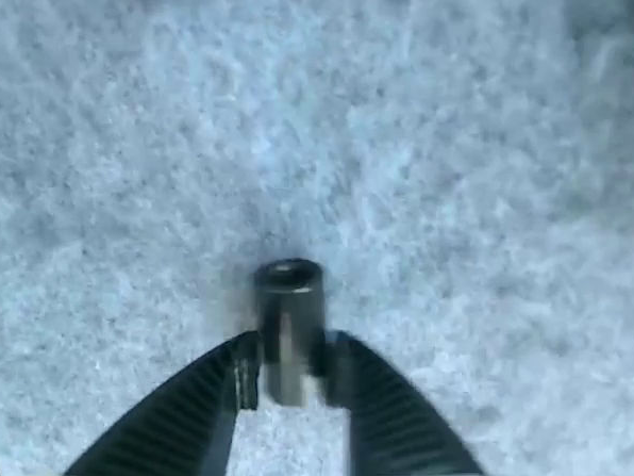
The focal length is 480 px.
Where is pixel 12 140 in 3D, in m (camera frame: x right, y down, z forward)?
(-0.073, -0.024, 0.116)

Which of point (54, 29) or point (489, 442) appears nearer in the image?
point (54, 29)

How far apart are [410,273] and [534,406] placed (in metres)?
0.060

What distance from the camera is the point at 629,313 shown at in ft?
0.429

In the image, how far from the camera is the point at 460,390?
14.4 centimetres

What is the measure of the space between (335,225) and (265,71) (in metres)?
0.041

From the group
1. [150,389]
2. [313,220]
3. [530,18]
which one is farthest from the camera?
[150,389]

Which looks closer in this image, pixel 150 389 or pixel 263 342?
pixel 263 342

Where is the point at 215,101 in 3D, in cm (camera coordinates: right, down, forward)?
(-2.3, -3.1, 11.1)

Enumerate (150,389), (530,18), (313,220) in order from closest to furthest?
1. (530,18)
2. (313,220)
3. (150,389)

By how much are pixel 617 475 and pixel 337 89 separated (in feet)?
0.504

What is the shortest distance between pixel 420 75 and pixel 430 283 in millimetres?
54

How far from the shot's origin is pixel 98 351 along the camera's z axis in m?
0.141

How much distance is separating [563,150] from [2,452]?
193 mm

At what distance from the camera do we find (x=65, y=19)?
4.11 inches

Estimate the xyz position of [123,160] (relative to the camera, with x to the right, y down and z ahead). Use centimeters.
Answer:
(-4.7, -1.9, 11.7)

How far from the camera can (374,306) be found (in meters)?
0.133

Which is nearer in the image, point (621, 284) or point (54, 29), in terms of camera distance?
point (54, 29)

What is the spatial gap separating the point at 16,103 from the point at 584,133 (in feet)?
0.435

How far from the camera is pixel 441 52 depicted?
4.17 inches

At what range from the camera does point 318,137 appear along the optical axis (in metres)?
0.114

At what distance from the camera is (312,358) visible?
11.7 cm

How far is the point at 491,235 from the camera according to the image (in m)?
0.124
